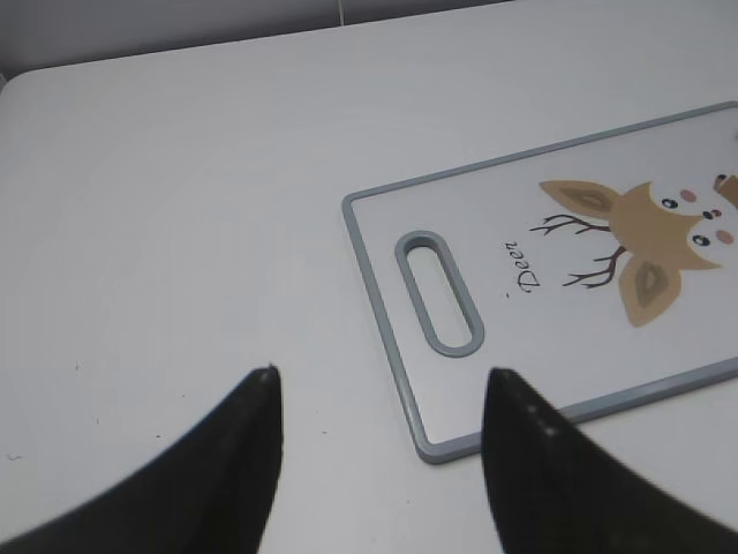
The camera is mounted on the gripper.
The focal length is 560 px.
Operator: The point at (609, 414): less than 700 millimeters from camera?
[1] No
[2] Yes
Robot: [2] Yes
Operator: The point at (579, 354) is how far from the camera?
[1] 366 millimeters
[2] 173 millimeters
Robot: [1] 366 millimeters
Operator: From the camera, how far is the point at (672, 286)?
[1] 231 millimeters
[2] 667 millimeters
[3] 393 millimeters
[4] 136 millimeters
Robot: [3] 393 millimeters
